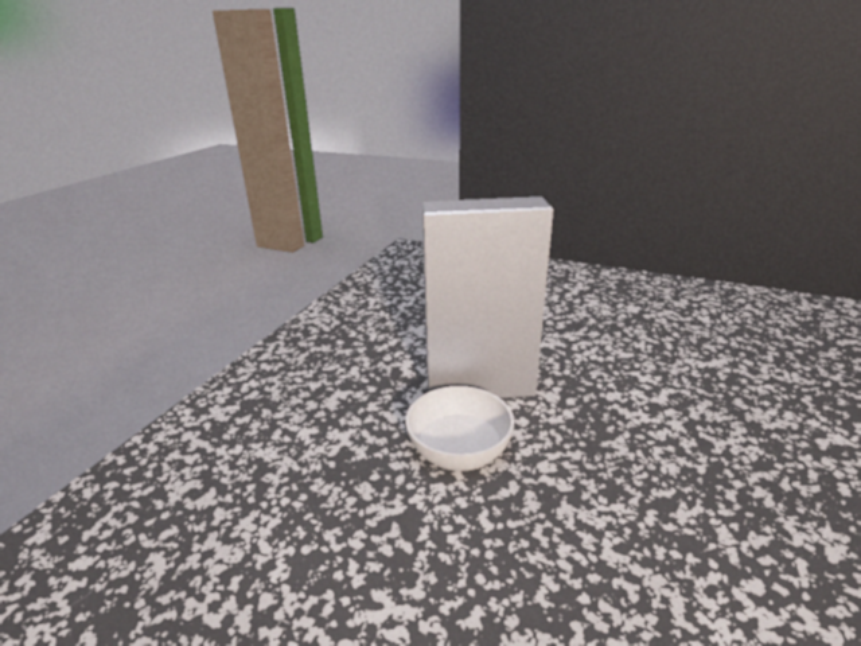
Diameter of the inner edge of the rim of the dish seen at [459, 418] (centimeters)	5.7
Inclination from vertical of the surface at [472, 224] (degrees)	0
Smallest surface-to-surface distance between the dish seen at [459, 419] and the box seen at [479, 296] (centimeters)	0.9
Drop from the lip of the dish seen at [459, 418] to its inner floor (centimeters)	1.5
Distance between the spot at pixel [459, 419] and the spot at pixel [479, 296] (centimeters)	7.5
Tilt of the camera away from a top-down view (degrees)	61
